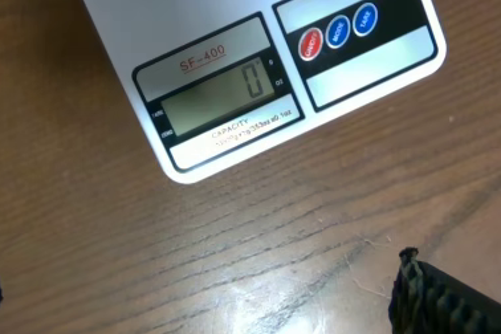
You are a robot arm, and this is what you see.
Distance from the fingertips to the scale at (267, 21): 14.2 cm.
